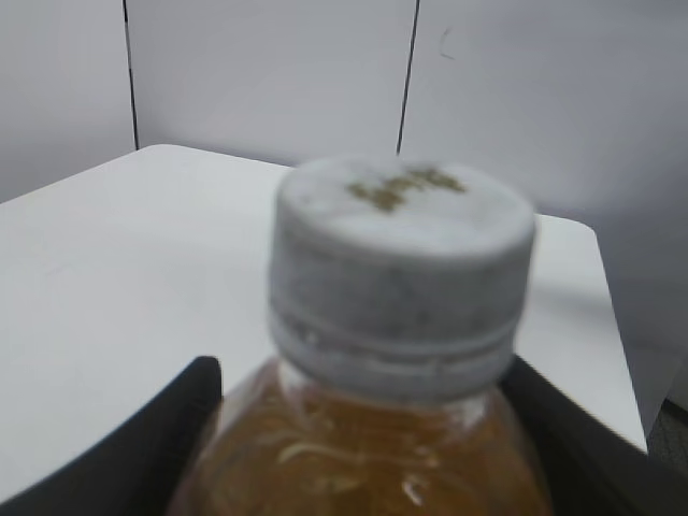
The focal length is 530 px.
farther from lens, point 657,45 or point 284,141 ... point 284,141
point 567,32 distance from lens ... 51 centimeters
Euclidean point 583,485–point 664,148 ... 54 centimeters
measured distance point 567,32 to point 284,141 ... 33 centimeters
